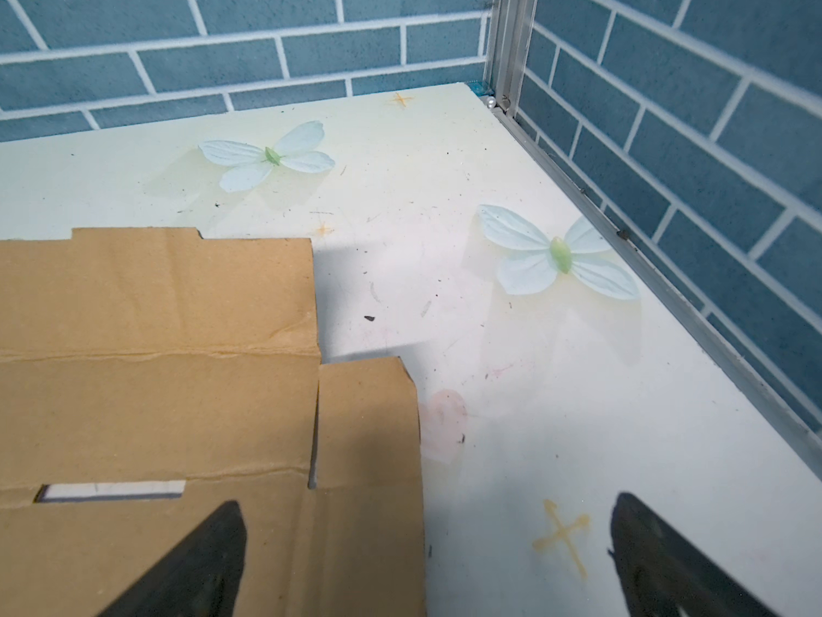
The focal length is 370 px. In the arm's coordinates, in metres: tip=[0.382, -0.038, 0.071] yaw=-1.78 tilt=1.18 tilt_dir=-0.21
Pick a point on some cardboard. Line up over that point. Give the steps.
Cardboard: pixel (149, 372)
Going straight down, the gripper lands at: (418, 559)
Error right in the image ~ -0.137 m
Error up in the image ~ 0.077 m
Image right, in the arm's axes = (cos(yaw), sin(yaw)) = (cos(-1.78), sin(-1.78)) = (-0.208, -0.978)
Image up, in the arm's axes = (-sin(yaw), cos(yaw)) = (0.978, -0.208)
Move = error right * image right + error up * image up = -0.137 * (-0.208, -0.978) + 0.077 * (0.978, -0.208) = (0.104, 0.118) m
Goal = tip + move = (0.382, -0.038) + (0.104, 0.118) = (0.486, 0.080) m
Length of the move = sqrt(0.104**2 + 0.118**2) = 0.157 m
Already lined up (within 0.02 m)? 0.157 >= 0.02, so no
